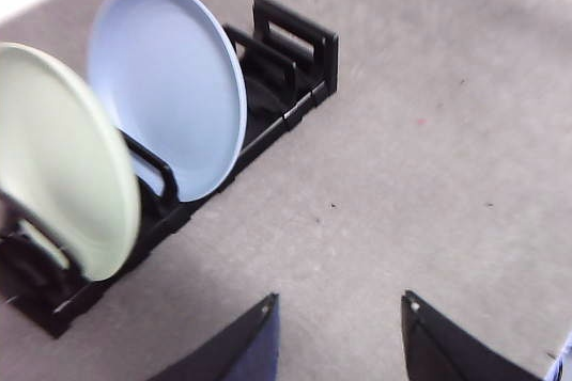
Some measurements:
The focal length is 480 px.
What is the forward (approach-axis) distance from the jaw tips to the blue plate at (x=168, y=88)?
36.8 centimeters.
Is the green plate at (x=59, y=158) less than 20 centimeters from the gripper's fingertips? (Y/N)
N.
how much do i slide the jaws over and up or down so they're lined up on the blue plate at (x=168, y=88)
Left by 16.6 centimeters; up by 1.8 centimeters.
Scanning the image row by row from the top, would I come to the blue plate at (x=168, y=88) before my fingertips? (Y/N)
Y.
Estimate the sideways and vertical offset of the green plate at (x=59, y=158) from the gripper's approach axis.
Left by 24.4 centimeters; down by 3.4 centimeters.
